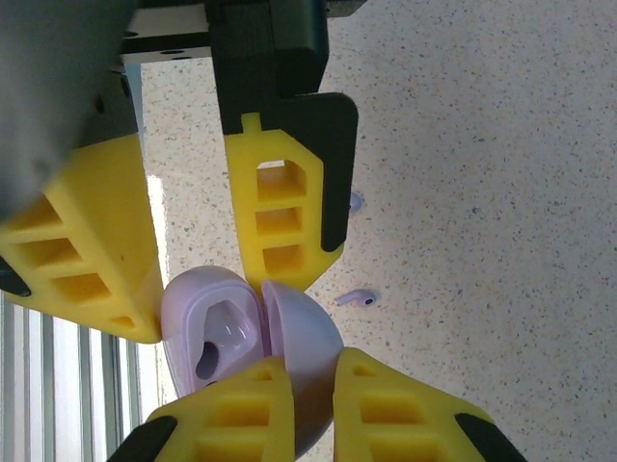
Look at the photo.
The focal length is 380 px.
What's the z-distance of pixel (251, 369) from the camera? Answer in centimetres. About 8.1 cm.
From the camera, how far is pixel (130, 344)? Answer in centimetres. About 30.2 cm.
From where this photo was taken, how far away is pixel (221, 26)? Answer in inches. About 2.4 in.
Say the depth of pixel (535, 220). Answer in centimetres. About 32.5 cm.
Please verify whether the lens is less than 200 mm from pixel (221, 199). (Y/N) N.
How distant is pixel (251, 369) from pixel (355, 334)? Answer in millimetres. About 239 mm.
